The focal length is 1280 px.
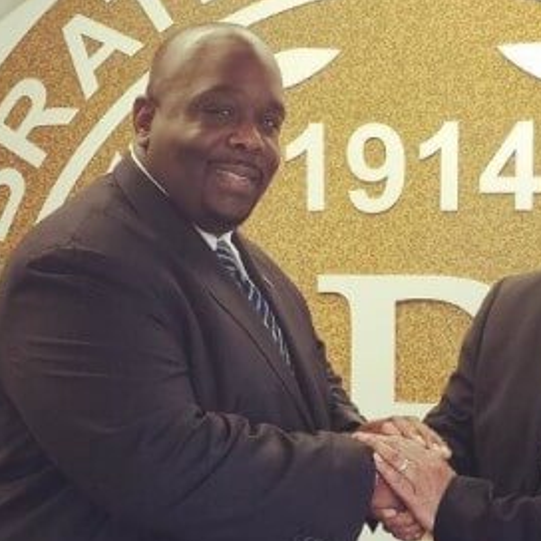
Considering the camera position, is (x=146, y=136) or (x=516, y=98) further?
(x=516, y=98)

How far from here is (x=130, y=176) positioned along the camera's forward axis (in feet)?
6.69

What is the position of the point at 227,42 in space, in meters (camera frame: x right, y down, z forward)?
(-0.07, -0.37, 2.10)

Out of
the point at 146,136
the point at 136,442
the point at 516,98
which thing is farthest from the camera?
the point at 516,98

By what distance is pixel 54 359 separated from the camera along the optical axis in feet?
6.03

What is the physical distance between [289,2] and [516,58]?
1.86 ft

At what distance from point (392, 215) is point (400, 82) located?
0.32 m

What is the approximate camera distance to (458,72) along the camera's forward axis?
3134 mm

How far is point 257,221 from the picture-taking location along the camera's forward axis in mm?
3187

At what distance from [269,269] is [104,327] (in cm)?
61

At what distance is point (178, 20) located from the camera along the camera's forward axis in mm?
3214

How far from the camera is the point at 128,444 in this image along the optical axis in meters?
1.78

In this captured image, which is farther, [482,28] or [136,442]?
[482,28]

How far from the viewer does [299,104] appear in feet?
10.4

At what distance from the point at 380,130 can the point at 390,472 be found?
129cm

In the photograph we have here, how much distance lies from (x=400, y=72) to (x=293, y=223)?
453mm

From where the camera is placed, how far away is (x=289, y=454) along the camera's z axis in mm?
1885

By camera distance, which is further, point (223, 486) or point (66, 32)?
point (66, 32)

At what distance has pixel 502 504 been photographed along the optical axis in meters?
1.97

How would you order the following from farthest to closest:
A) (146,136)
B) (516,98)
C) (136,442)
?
(516,98) > (146,136) > (136,442)

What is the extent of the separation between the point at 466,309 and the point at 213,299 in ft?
4.25

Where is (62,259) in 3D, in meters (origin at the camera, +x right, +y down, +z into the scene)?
(-0.30, -0.01, 1.87)

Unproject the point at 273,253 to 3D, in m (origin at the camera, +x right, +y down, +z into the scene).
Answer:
(0.01, -0.04, 3.19)
